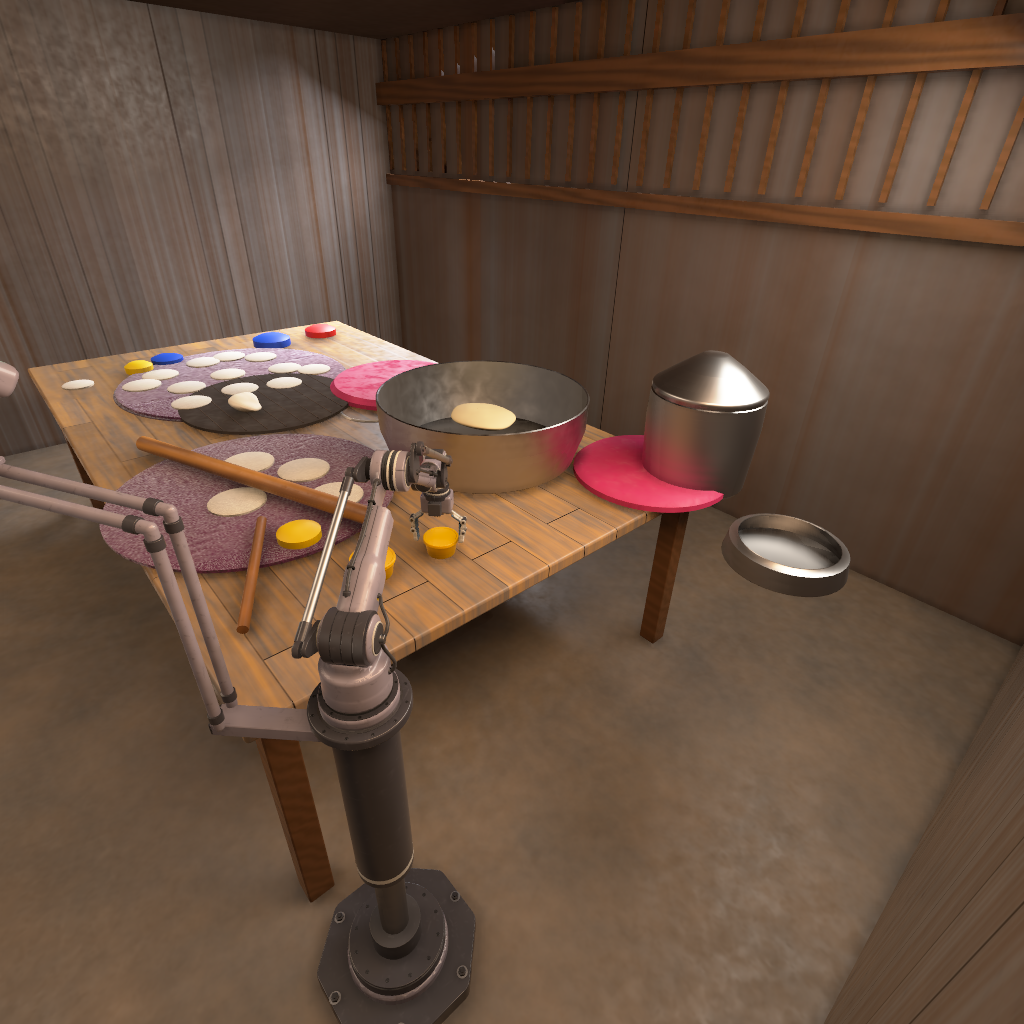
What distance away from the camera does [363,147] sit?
430.2cm

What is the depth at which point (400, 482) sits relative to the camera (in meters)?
1.03

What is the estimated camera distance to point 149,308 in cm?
381.9

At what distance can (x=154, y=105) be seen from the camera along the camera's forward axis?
343.1cm

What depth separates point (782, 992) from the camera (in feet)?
4.55

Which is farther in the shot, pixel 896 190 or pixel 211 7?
pixel 211 7

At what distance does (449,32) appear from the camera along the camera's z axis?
3605 millimetres

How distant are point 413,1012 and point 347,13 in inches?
176.63

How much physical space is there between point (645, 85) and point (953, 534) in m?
2.43

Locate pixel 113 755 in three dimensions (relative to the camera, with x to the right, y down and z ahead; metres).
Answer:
(-1.273, 0.778, 1.878)

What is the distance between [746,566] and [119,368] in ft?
9.58

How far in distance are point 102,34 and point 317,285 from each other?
1.72 m

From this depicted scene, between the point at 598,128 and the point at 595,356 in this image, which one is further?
the point at 595,356

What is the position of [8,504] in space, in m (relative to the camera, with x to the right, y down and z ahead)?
(-2.700, -0.040, 3.152)

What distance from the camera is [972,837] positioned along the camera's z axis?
0.86 m

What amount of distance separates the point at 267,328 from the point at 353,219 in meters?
1.06

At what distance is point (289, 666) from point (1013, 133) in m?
2.72

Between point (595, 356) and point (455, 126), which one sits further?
point (455, 126)

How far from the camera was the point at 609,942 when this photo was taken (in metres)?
1.47

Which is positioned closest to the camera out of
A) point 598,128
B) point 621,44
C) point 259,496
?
point 259,496

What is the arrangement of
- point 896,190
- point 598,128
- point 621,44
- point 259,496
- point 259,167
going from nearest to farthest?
point 259,496, point 896,190, point 621,44, point 598,128, point 259,167

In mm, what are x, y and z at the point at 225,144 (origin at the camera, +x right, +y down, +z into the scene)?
(-1821, -2336, 3736)

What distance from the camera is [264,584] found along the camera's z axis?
4.760 ft
